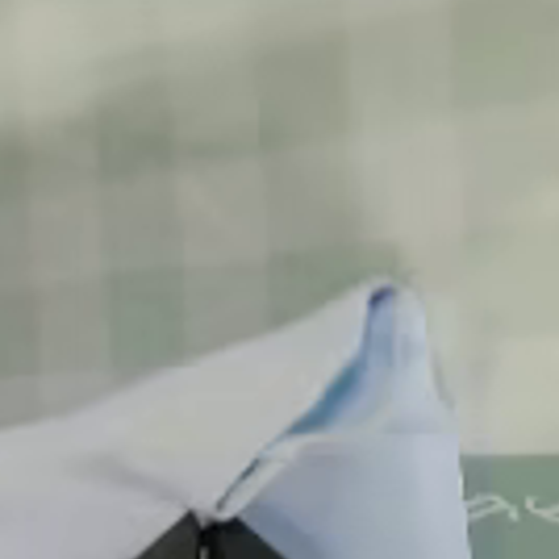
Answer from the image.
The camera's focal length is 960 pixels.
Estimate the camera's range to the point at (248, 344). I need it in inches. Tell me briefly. 15.2 in or so.
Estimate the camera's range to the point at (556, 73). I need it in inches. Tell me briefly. 13.4 in or so.
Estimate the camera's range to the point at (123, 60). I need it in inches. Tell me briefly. 16.2 in or so.
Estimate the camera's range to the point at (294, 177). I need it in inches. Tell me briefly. 15.0 in or so.
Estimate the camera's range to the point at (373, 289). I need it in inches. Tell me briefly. 14.4 in or so.
